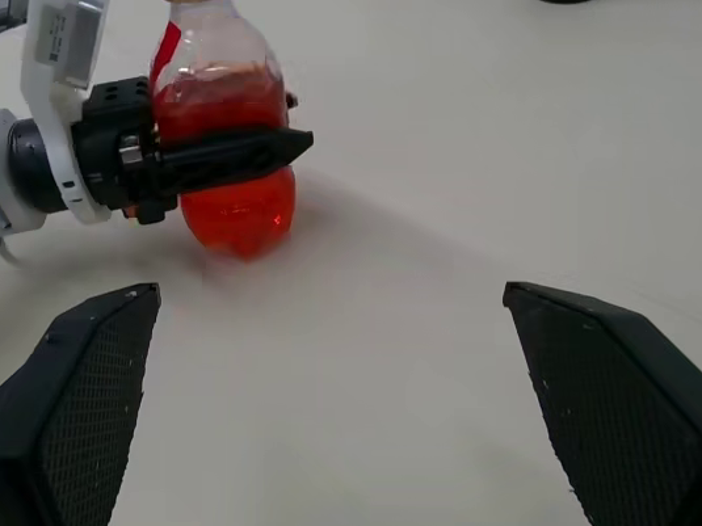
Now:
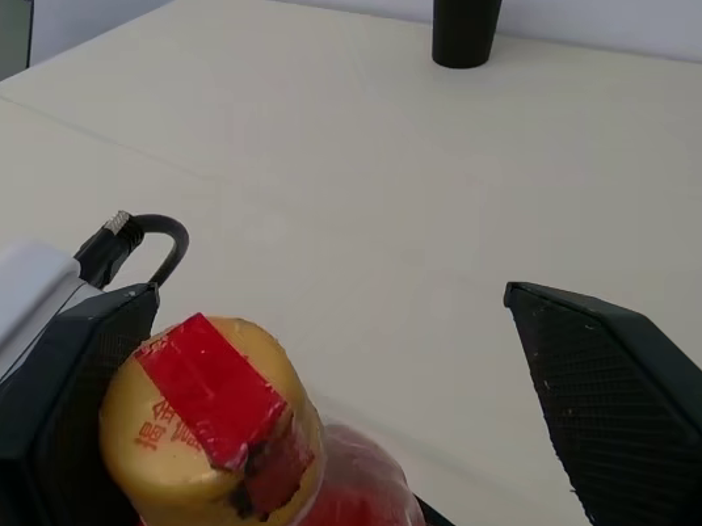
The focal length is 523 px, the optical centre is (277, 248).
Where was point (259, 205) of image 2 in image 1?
hidden
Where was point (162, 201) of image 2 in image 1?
hidden
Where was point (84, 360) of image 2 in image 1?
on the gripper
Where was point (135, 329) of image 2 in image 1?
on the gripper
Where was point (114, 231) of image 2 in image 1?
moved
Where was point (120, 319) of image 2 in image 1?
on the gripper
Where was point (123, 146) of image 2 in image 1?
hidden
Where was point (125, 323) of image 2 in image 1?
on the gripper
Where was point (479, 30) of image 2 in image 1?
out of view
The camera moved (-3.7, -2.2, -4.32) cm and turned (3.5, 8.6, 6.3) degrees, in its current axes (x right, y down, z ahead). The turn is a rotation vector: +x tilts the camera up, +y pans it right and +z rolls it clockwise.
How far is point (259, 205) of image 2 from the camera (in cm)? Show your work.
In image 1: hidden, so can't triangulate
Depth by eye ≈ 42.2 cm
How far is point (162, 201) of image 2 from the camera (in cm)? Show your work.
In image 1: hidden, so can't triangulate
Depth by eye ≈ 43.9 cm
